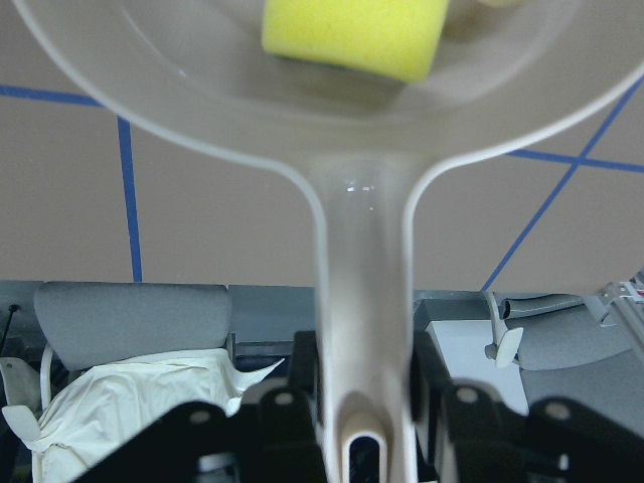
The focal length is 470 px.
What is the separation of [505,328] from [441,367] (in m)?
1.202

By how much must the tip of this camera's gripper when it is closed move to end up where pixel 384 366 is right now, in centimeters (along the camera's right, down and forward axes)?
(0.5, 0.0, -1.4)

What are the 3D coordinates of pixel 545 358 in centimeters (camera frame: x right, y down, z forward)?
(57.0, 31.3, 124.2)

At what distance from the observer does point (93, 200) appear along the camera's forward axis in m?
0.462

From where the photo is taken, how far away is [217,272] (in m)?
0.563

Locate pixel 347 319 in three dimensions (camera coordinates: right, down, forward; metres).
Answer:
(0.005, 0.024, 0.146)

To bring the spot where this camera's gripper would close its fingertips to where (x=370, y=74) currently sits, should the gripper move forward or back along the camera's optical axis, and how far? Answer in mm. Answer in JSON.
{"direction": "forward", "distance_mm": 32}

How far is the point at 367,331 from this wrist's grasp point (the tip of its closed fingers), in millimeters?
17

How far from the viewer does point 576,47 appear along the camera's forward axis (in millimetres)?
163

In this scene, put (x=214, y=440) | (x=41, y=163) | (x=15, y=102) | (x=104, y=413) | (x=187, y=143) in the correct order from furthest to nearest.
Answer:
1. (x=104, y=413)
2. (x=41, y=163)
3. (x=15, y=102)
4. (x=187, y=143)
5. (x=214, y=440)

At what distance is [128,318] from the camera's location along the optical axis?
1165mm

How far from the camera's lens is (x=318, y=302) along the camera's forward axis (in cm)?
15.0

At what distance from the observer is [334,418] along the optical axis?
0.479 ft

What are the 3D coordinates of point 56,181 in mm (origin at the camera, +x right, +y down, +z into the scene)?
(-256, -55, 440)

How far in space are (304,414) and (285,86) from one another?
135mm

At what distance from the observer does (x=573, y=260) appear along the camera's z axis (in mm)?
658

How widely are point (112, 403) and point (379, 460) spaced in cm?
131.6

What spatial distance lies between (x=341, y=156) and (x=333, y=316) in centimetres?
5.0

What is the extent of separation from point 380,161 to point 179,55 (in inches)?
3.68

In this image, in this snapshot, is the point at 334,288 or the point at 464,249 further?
the point at 464,249

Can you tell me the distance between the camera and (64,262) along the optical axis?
0.513 m

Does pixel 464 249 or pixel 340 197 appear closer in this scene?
pixel 340 197

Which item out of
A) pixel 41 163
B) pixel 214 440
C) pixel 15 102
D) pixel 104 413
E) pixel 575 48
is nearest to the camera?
pixel 214 440

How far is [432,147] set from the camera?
0.499ft

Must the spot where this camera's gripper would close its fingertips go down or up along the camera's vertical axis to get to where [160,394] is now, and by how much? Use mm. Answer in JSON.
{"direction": "down", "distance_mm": 381}

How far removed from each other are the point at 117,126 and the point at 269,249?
0.211m

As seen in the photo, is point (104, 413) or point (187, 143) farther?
point (104, 413)
